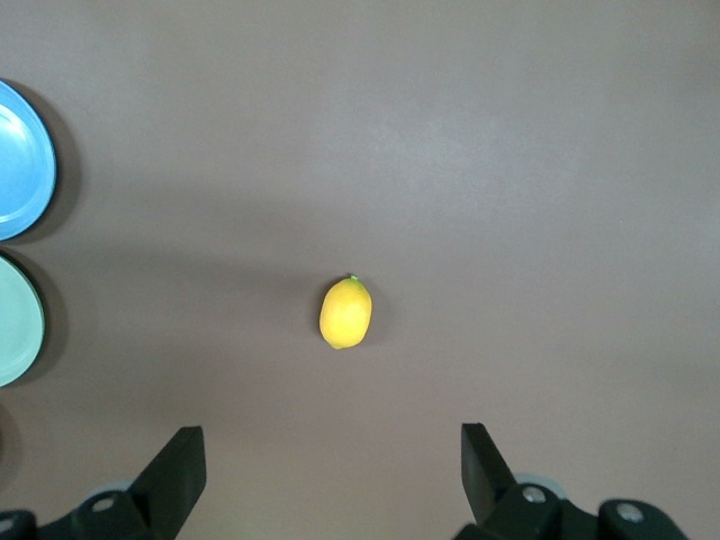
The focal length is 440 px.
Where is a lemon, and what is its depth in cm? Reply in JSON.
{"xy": [345, 309], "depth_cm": 51.7}
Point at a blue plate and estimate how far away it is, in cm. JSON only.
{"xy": [26, 145], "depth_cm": 50.7}
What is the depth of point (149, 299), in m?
0.563
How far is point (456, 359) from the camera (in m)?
0.591
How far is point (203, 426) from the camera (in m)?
0.602
